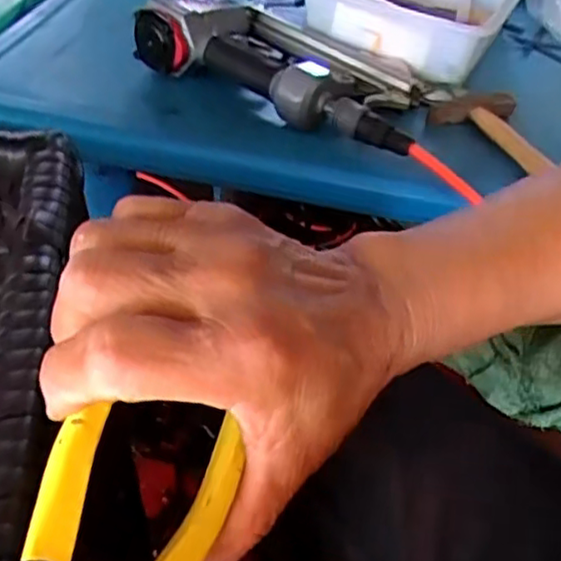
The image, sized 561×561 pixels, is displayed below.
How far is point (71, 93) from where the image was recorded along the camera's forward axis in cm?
61.2

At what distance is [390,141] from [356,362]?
38.5cm

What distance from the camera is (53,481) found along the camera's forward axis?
16.9 cm

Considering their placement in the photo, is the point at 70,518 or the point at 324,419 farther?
the point at 324,419

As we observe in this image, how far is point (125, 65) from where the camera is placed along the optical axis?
65.8cm

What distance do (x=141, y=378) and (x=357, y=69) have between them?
1.833ft

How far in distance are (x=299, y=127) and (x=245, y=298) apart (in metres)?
0.434

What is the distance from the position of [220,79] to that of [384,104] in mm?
158

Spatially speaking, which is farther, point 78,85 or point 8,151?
point 78,85

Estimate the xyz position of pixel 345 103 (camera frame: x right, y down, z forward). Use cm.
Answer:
(5.5, -14.9, 56.1)

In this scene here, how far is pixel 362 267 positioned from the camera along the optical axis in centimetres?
23.1

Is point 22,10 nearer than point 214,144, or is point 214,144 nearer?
point 214,144

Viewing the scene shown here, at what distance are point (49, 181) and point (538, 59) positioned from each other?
26.54 inches

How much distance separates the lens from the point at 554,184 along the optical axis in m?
0.269

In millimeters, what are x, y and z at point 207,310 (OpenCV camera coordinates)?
(-20, 8, 181)

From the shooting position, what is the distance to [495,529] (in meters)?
0.382

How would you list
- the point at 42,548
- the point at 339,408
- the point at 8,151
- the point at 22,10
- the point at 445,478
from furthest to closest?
the point at 22,10, the point at 445,478, the point at 8,151, the point at 339,408, the point at 42,548

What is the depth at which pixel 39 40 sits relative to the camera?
698 millimetres

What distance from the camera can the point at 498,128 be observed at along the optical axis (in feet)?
2.011

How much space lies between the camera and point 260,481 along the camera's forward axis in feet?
0.645

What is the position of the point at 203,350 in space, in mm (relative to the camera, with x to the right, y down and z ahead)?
(-20, 18, 172)

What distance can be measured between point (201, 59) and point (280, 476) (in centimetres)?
51.6

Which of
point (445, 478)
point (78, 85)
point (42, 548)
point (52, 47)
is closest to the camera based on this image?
point (42, 548)
